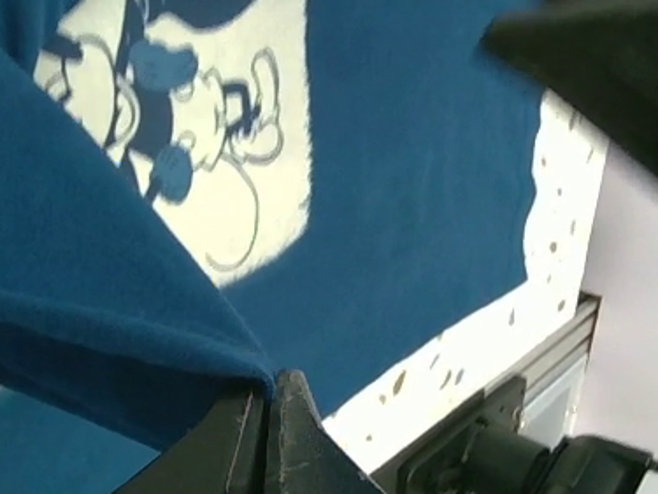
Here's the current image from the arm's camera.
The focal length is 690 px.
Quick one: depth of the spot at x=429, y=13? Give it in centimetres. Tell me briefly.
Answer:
The distance between the lens and the spot at x=429, y=13 is 38.2 centimetres.
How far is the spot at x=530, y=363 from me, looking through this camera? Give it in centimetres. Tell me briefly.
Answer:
Measured from the camera, the spot at x=530, y=363 is 67.1 centimetres away.
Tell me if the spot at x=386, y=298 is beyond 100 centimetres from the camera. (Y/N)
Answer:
N
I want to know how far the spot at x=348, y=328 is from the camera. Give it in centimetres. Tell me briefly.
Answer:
The camera sees the spot at x=348, y=328 at a depth of 40.6 centimetres.
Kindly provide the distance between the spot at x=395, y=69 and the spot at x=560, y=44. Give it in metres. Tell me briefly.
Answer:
Straight-line distance, the spot at x=395, y=69 to the spot at x=560, y=44: 0.172 metres.
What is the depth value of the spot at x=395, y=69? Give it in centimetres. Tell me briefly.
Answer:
Along the camera's viewing axis, the spot at x=395, y=69 is 37.4 centimetres out.
